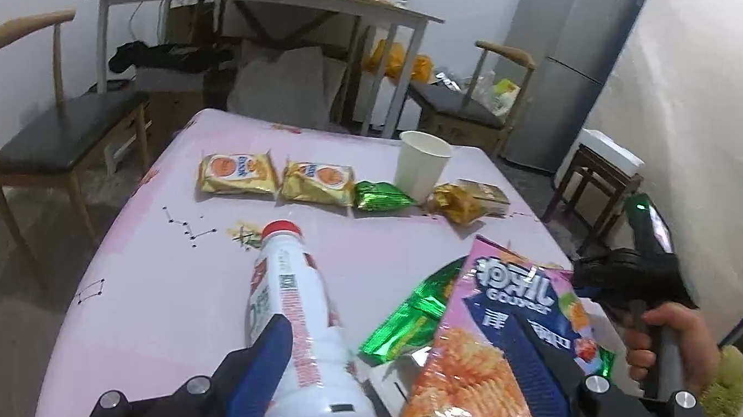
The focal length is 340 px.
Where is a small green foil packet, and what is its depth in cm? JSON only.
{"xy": [381, 197], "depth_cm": 40.4}
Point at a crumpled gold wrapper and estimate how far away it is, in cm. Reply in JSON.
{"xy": [452, 204], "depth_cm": 44.4}
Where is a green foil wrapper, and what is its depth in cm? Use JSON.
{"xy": [413, 316], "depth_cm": 28.1}
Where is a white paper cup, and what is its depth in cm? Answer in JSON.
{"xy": [421, 162], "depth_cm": 41.1}
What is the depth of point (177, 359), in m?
0.19
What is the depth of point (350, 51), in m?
1.52
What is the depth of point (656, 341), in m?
0.22
